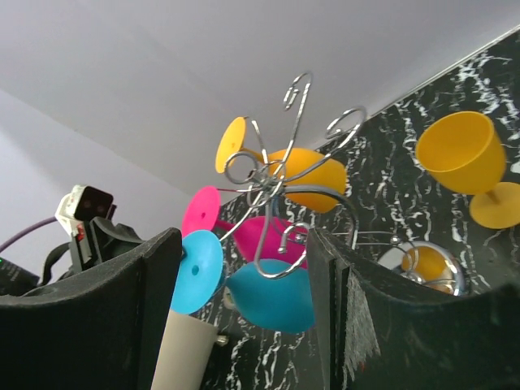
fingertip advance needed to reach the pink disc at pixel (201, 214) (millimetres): 145
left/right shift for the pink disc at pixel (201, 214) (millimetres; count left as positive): 60
